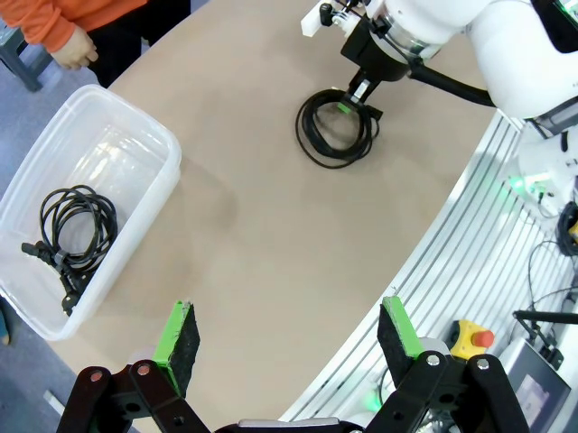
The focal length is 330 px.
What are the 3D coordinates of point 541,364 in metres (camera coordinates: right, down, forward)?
(0.652, 0.367, 0.599)

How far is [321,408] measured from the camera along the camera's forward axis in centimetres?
60.6

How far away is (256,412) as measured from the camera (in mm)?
456

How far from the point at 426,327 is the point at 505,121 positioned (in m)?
0.60

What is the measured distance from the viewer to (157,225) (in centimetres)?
48.0

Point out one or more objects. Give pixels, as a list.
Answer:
- clear plastic bin (155, 136)
- black coiled cable (336, 134)

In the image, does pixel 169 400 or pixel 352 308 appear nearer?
pixel 169 400

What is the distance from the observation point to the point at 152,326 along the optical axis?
459 millimetres

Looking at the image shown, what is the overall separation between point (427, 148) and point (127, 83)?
1.815 feet

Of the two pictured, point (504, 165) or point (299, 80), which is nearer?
point (299, 80)

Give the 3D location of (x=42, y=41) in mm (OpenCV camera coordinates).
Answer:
(-513, -380, 467)

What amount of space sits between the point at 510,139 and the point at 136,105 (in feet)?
2.97

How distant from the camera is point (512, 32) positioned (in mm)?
213

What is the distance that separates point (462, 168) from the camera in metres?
0.54

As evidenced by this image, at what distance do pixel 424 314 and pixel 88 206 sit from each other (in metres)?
0.68

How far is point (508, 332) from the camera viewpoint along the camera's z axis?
664mm

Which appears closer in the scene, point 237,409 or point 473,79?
point 237,409

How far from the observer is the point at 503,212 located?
701mm
